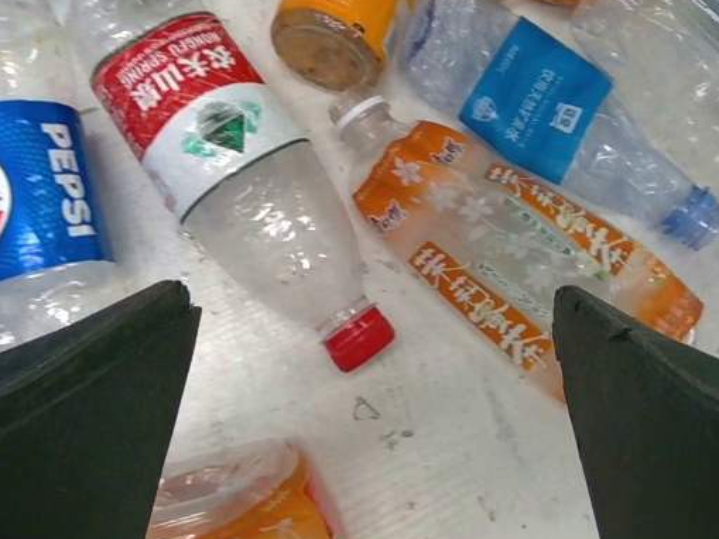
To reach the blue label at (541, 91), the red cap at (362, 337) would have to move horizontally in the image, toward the right.
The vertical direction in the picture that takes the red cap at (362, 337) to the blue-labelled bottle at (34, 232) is up.
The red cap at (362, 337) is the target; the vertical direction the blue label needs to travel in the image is down.
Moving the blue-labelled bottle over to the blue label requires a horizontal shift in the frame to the right.
